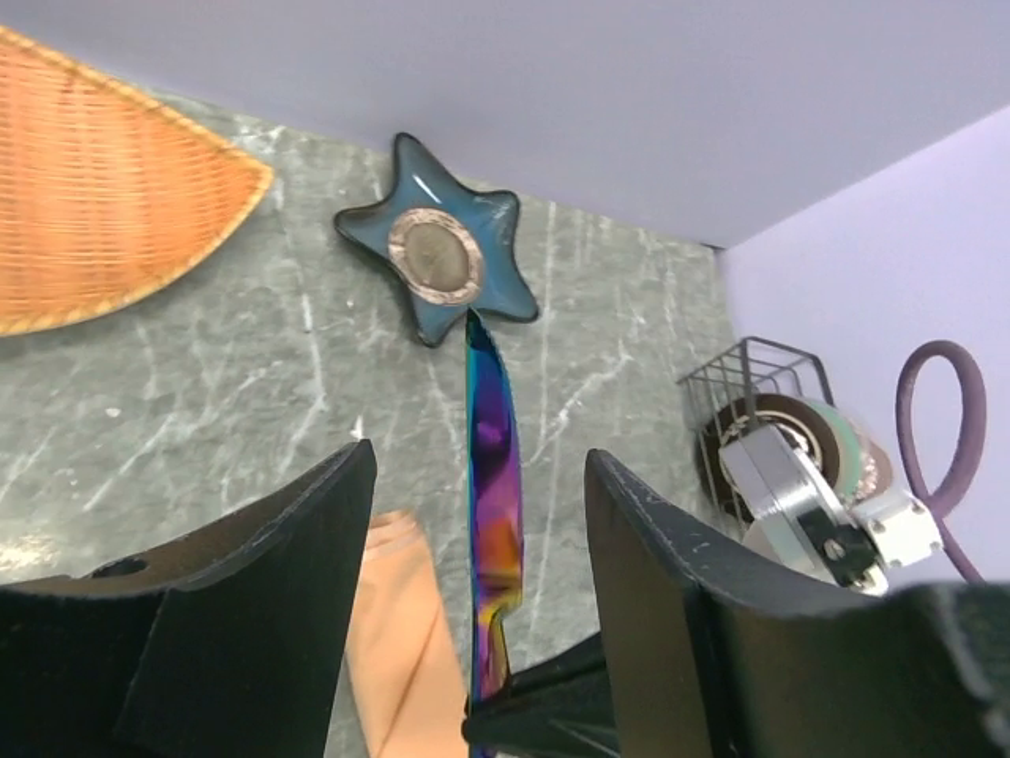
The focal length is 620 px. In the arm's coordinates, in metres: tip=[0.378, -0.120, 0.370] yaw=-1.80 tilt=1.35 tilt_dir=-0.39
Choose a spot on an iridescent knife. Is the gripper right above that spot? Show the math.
Iridescent knife: pixel (493, 438)
Spot straight below the gripper: (183, 577)
Error right in the image ≈ 0.029 m
Error up in the image ≈ 0.020 m
Image right, in the arm's axes = (cos(yaw), sin(yaw)) = (cos(-1.80), sin(-1.80)) = (-0.227, -0.974)
Image up, in the arm's axes = (-sin(yaw), cos(yaw)) = (0.974, -0.227)
Move = error right * image right + error up * image up = 0.029 * (-0.227, -0.974) + 0.020 * (0.974, -0.227) = (0.013, -0.033) m
Goal = tip + move = (0.378, -0.120) + (0.013, -0.033) = (0.391, -0.153) m
Distance to move = sqrt(0.013^2 + (-0.033)^2) = 0.035 m
Lined up (within 0.02 m)? 0.035 >= 0.02, so no
